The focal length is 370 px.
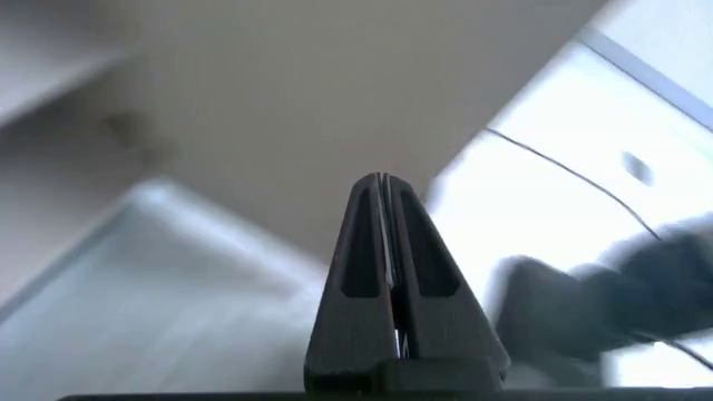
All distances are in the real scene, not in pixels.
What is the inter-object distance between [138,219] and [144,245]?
0.06m

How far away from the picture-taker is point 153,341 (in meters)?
0.65

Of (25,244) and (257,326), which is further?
(257,326)

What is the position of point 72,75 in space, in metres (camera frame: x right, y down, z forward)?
(-0.299, -0.138, 0.379)

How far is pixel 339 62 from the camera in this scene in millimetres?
328

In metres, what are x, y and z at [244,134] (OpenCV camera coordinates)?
(-0.138, -0.089, 0.451)

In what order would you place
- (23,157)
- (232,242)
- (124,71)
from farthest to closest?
(232,242) → (23,157) → (124,71)

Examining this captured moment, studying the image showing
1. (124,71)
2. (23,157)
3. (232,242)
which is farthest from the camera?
(232,242)

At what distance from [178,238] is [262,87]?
505mm

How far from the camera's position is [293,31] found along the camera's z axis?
315mm

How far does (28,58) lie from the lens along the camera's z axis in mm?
365

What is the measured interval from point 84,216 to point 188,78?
36.1 centimetres

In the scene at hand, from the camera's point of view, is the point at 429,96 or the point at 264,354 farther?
the point at 264,354

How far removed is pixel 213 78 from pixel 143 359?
20.72 inches

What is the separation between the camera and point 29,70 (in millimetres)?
359

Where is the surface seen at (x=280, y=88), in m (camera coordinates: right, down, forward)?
(-0.078, -0.121, 0.373)

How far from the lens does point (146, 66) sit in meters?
0.41

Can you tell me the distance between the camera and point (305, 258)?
847 mm

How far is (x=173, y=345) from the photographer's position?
0.66 meters

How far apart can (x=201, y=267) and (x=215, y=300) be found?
0.07 m

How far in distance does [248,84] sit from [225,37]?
0.05 m

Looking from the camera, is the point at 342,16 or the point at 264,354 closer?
the point at 342,16

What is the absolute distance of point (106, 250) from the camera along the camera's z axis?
69.4cm
